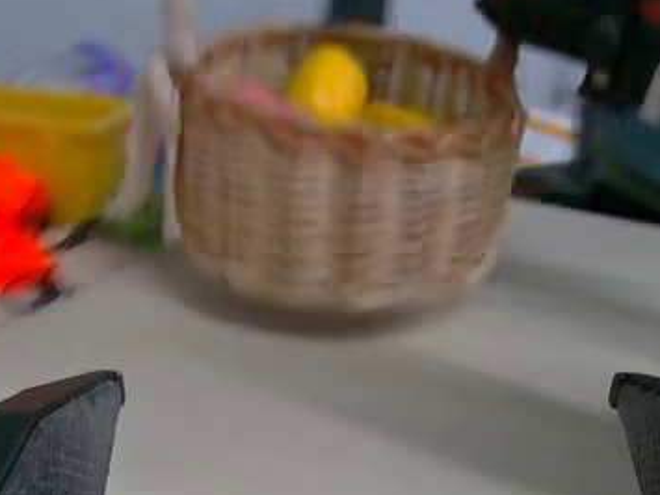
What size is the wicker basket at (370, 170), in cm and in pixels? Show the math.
Actual size ≈ 18.0 cm
Edges: (177, 168), (512, 173)
Size in the image = √((512 - 177)² + (173 - 168)²) = 335 px
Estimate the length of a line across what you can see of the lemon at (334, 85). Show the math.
Actual size ≈ 4.8 cm
Edges: (301, 64), (363, 105)
Size in the image = √((363 - 301)² + (105 - 64)²) = 74 px
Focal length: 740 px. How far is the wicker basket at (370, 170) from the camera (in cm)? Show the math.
Distance from the camera = focal length · actual size / size in the image = 740 · 18.0 / 335 = 39.8 cm
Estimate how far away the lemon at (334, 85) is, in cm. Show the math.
Distance from the camera = focal length · actual size / size in the image = 740 · 4.8 / 74 = 48.0 cm
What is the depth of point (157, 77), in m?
0.420
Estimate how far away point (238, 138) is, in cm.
36.1
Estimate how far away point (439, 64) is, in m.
0.468
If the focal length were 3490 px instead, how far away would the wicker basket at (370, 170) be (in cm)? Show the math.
Distance from the camera = focal length · actual size / size in the image = 3490 · 18.0 / 335 = 187.5 cm
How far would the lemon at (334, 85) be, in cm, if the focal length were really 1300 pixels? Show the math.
Distance from the camera = focal length · actual size / size in the image = 1300 · 4.8 / 74 = 84.3 cm
